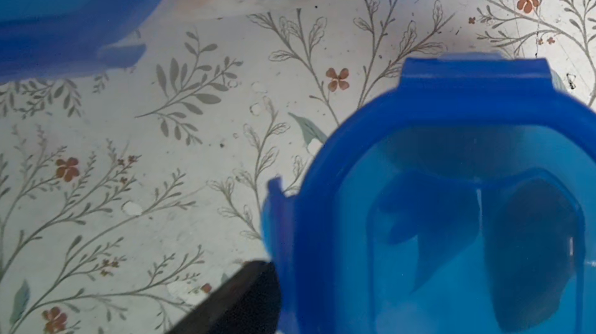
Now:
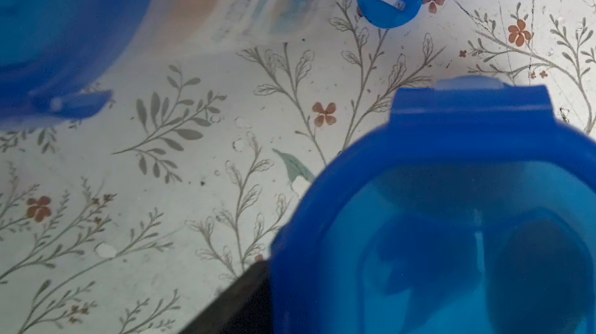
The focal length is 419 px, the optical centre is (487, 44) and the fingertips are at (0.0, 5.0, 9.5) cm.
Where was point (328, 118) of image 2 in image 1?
[341, 83]
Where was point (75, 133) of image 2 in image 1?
[99, 97]
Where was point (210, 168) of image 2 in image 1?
[229, 131]
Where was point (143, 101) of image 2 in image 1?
[162, 67]
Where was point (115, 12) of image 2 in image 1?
out of view
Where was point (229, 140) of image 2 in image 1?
[247, 104]
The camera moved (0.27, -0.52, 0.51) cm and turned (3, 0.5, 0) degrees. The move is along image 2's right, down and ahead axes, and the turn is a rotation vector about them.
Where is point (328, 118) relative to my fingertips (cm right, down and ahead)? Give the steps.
Match in image 1: (341, 83)
Lens distortion: small, but non-square pixels can throw off triangulation
Depth by eye ≈ 22.7 cm
Right of the camera ≈ -8.6 cm
Down from the camera ≈ 3.8 cm
Offset = (right, down, depth) - fingertips = (-8.6, 3.8, 22.7) - (0.0, 5.0, 9.5) = (-8.6, -1.2, 13.2) cm
Would closing now pinch that exact spot? no
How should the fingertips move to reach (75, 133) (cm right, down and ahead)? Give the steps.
Match in image 1: (99, 97)
Lens distortion: small
With the camera's turn undone = (99, 97) rotated by (-3, -0.5, 0) degrees = (89, 120)
Shift in x = 89 - 75 = 14 px
Pixels from centre = 89 - 487 = -398 px
Depth = (focal length · move right - pixels from centre · move ahead) / shift = (419 · 0.27 - (-398) · 0.51) / 14 = (113.13 - (-202.98)) / 14 = 316.11 / 14 = 22.6 cm
Right of the camera ≈ -22.3 cm
Down from the camera ≈ 4.5 cm
Offset = (right, down, depth) - fingertips = (-22.3, 4.5, 22.6) - (0.0, 5.0, 9.5) = (-22.3, -0.5, 13.1) cm
Would closing now pinch that exact spot? no
